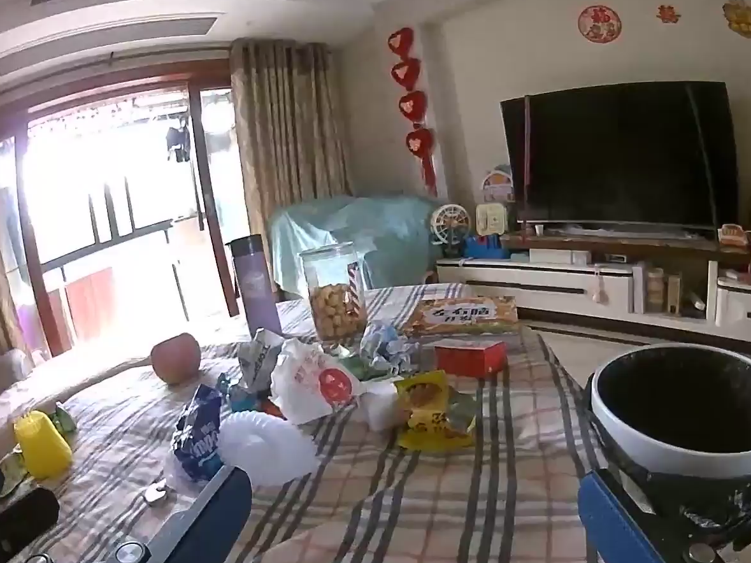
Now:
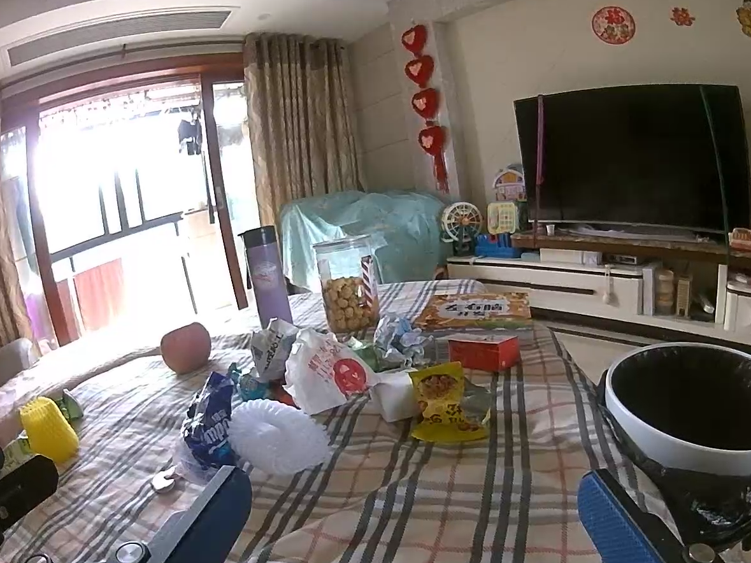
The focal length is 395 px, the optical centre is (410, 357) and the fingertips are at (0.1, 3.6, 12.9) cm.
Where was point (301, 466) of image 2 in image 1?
[289, 477]
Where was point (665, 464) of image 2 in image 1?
[652, 469]
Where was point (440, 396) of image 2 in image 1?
[425, 405]
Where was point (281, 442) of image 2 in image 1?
[269, 454]
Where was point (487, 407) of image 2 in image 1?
[473, 414]
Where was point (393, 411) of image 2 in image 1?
[379, 420]
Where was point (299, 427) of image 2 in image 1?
[286, 438]
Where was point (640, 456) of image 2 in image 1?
[626, 462]
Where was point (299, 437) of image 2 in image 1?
[287, 448]
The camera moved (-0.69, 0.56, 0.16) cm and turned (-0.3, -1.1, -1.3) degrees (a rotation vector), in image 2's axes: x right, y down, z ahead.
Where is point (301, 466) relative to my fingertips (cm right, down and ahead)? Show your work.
Match in image 1: (289, 477)
Lens distortion: small
With the camera's turn undone = (289, 477) rotated by (0.3, 1.1, 1.3) degrees = (295, 471)
Parallax in x = 295 - 301 = -6 px, too small to triangulate
Estimated depth ~ 30.9 cm
Right of the camera ~ -9.0 cm
Down from the camera ~ 9.1 cm
Offset = (right, down, depth) - fingertips = (-9.0, 9.1, 30.9) - (0.1, 3.6, 12.9) = (-9.1, 5.5, 18.0) cm
Would closing now pinch that exact spot? no
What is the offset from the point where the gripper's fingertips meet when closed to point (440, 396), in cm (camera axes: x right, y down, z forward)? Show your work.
Match in image 1: (425, 405)
Lens distortion: small
With the camera's turn undone = (425, 405) rotated by (0.3, 1.1, 1.3) degrees = (432, 403)
Parallax in x = 432 - 440 = -8 px, too small to triangulate
Estimated depth ~ 31.0 cm
Right of the camera = (x - centre x) * depth / focal length = (440 - 410) * 31.0 / 395 = 2.4 cm
Down from the camera = (y - centre y) * depth / focal length = (396 - 357) * 31.0 / 395 = 3.1 cm
Offset = (right, down, depth) - fingertips = (2.4, 3.1, 31.0) - (0.1, 3.6, 12.9) = (2.3, -0.5, 18.1) cm
Would closing now pinch that exact spot? no
